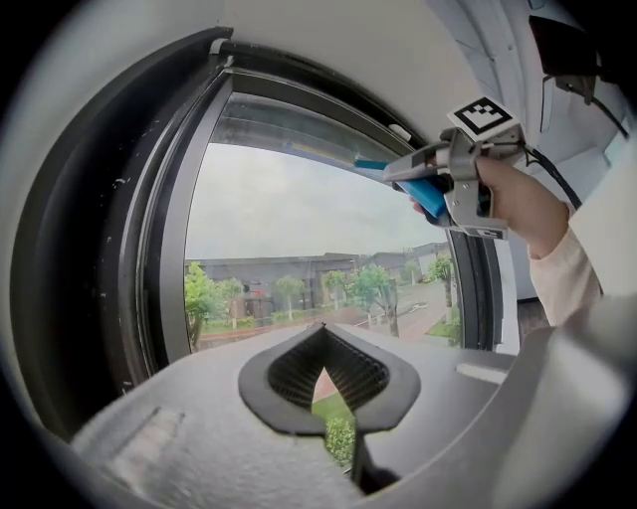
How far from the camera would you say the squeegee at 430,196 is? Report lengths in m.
0.163 meters

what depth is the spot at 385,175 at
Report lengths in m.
0.205 meters

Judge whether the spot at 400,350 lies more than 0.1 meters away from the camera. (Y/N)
N

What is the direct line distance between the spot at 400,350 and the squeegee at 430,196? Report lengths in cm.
18.7 centimeters

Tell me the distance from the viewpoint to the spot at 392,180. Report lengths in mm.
200 millimeters

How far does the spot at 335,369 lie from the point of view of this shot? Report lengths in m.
0.085 meters

